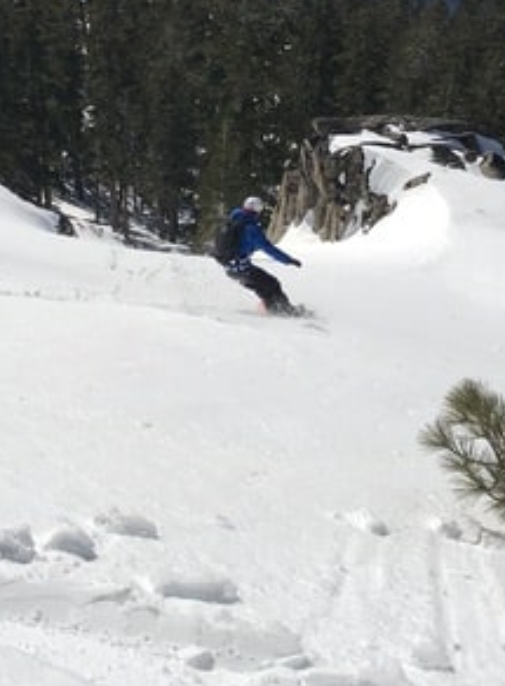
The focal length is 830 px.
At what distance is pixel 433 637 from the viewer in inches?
171

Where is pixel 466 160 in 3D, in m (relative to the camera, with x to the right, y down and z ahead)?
(6.19, -5.39, 24.84)

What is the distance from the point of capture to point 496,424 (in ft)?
19.3

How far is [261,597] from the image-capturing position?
4.36 m

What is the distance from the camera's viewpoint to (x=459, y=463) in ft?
19.2

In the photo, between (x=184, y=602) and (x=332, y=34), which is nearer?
(x=184, y=602)

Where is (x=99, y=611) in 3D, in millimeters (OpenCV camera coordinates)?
(-708, 1223, 3846)

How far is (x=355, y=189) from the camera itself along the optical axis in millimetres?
25913

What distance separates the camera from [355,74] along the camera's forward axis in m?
56.0

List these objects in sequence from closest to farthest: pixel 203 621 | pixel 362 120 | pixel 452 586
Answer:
pixel 203 621, pixel 452 586, pixel 362 120

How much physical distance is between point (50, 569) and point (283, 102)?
163 ft

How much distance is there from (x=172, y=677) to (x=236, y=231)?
8.99 metres

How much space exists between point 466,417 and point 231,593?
2.40m

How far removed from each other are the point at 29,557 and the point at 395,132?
26.3 metres

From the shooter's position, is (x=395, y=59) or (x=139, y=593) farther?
(x=395, y=59)

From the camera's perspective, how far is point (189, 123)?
51650 mm

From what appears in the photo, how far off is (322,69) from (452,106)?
1017 centimetres

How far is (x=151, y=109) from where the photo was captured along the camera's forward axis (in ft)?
165

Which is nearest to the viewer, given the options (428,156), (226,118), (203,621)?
(203,621)

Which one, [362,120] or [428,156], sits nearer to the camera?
[428,156]

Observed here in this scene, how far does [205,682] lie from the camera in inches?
138

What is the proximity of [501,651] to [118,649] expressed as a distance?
75.2 inches

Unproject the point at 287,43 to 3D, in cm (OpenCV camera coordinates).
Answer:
(243, -2086, 5660)
